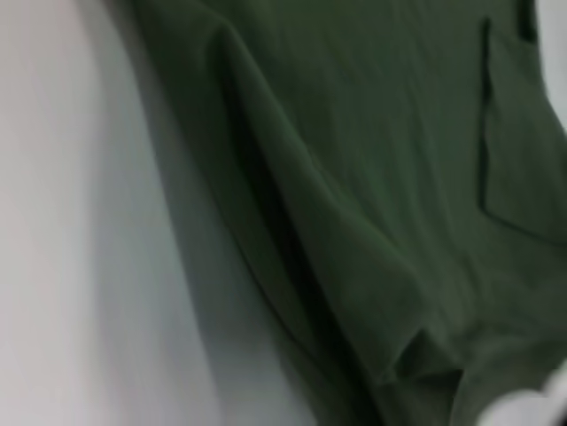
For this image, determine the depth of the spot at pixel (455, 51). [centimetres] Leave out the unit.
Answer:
43
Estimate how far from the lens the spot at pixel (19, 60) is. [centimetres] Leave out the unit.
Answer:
19
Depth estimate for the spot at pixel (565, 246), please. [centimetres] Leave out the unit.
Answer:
48
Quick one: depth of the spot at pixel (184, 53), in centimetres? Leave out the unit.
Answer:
23
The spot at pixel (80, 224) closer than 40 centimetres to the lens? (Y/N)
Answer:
Y.
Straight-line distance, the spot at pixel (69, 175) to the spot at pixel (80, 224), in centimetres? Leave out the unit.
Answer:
2
